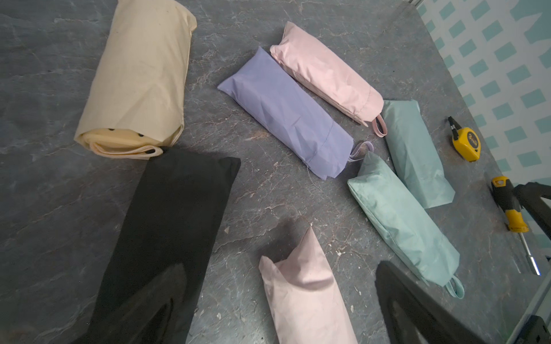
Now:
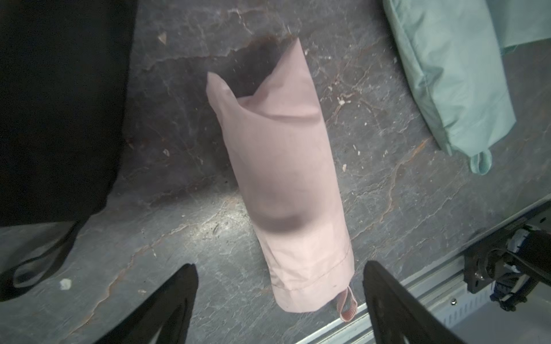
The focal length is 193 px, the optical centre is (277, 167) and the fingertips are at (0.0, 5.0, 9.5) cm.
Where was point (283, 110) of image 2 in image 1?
[311, 278]
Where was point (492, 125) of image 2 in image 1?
[445, 260]
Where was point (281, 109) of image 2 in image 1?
[309, 278]
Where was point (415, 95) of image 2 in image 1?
[386, 242]
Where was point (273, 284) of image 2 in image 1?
out of view
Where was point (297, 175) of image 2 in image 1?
[327, 328]
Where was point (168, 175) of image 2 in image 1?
[218, 338]
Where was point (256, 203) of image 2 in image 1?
out of view
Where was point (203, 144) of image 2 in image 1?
[246, 304]
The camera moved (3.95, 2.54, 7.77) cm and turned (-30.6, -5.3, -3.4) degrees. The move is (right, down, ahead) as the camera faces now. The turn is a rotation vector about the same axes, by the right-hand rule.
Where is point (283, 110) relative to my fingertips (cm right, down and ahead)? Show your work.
In image 1: (311, 278)
Lens distortion: small, but non-square pixels can throw off triangulation
Estimated depth: about 10.9 cm
Right of the camera: about 0.3 cm
Down from the camera: about -3.0 cm
Offset = (right, down, depth) - fingertips = (0.3, -3.0, 10.9) - (0.0, 5.0, 9.5) = (0.3, -8.0, 1.4) cm
Between the fingers? no
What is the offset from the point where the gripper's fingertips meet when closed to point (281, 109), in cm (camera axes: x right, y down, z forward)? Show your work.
In image 1: (309, 278)
Lens distortion: small, but non-square pixels can throw off triangulation
Estimated depth: about 10.8 cm
Right of the camera: about 0.2 cm
Down from the camera: about -3.0 cm
Offset = (right, down, depth) - fingertips = (0.2, -3.0, 10.8) - (0.0, 5.0, 9.5) = (0.2, -8.0, 1.3) cm
Between the fingers? no
